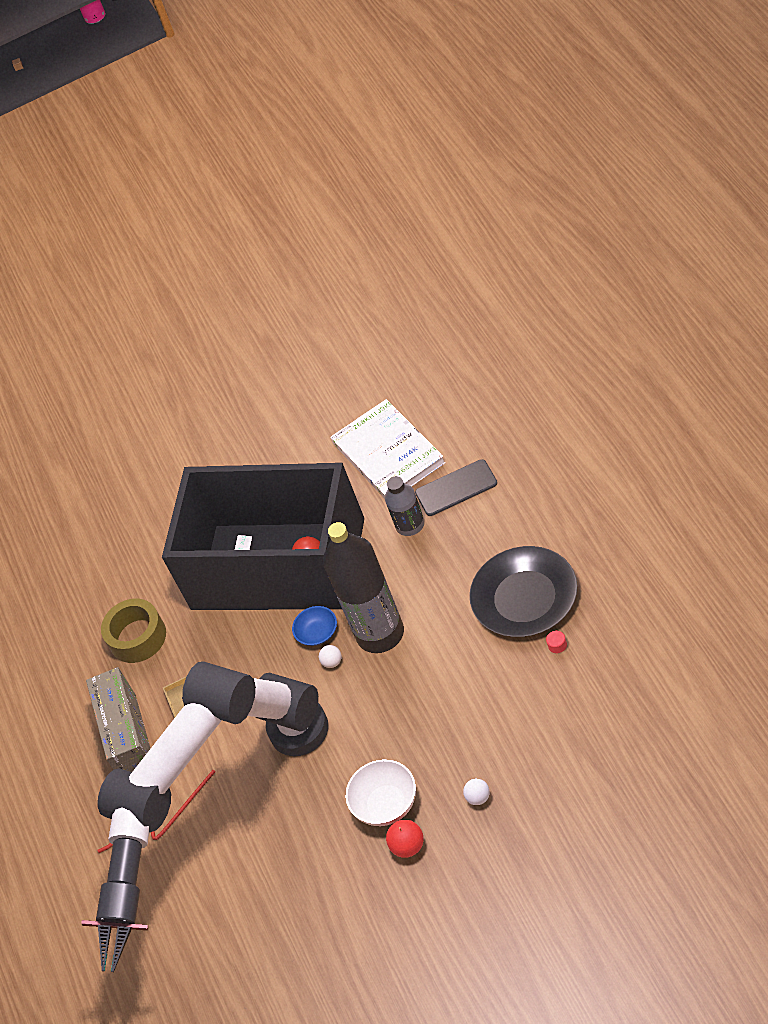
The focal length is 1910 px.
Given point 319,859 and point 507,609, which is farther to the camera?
point 507,609

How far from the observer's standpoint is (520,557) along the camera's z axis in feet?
11.07

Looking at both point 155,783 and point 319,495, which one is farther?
point 319,495

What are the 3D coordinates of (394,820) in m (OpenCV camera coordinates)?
(0.017, 0.500, 3.091)

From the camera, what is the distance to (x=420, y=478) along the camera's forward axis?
3547 millimetres

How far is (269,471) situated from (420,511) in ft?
0.93

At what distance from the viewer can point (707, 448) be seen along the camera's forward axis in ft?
11.29

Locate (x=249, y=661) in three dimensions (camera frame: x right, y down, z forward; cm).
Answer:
(-23.9, 26.6, 339.1)

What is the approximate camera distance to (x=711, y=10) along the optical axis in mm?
4139

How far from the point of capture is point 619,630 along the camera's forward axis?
128.12 inches

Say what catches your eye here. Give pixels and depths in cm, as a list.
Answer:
- ball (476, 791): 308.6 cm

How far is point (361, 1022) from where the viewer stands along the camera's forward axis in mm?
2939

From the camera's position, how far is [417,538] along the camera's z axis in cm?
346.8

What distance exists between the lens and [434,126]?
411.9 cm

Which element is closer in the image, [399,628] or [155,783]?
[155,783]

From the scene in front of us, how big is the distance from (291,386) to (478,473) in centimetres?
46.8

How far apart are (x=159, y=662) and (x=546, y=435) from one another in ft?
2.71

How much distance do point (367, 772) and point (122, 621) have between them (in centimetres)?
59.9
